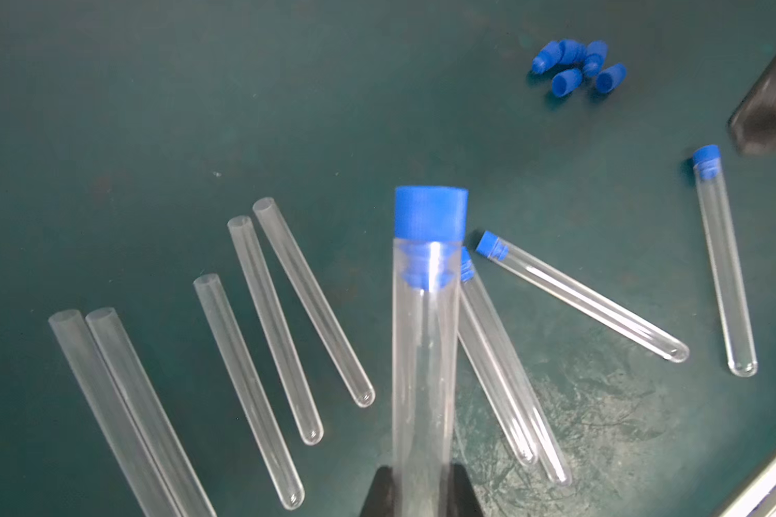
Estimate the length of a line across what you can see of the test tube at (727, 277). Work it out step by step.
True size ≈ 16.2 cm
Opposite edges: (704, 146), (745, 377)
Apparent size = √((745 - 704)² + (377 - 146)²) = 235 px
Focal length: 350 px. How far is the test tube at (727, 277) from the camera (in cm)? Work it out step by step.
Distance from the camera = focal length · true size / apparent size = 350 · 16.2 / 235 = 24.1 cm
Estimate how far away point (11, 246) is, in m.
0.233
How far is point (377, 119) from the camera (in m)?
0.263
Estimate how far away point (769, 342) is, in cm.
24.8
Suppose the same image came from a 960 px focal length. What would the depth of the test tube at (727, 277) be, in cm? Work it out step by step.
Distance from the camera = focal length · true size / apparent size = 960 · 16.2 / 235 = 66.2 cm
